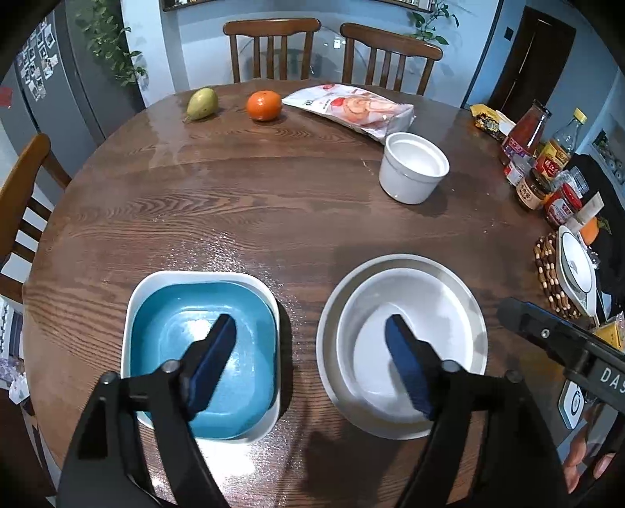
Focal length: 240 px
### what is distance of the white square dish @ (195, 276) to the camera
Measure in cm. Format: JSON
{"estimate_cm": 18.9}

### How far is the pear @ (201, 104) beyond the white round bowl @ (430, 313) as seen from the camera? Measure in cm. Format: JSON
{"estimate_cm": 14.5}

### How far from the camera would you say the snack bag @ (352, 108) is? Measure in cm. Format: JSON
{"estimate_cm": 32.3}

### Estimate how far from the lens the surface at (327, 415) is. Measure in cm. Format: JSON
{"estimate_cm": 17.0}

